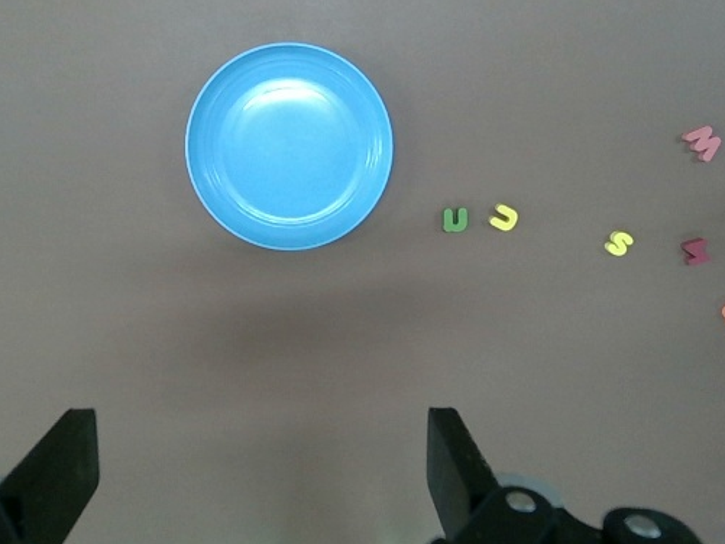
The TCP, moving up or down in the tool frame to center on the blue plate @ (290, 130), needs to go 10.4 cm up.
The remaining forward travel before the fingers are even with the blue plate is 39.6 cm.
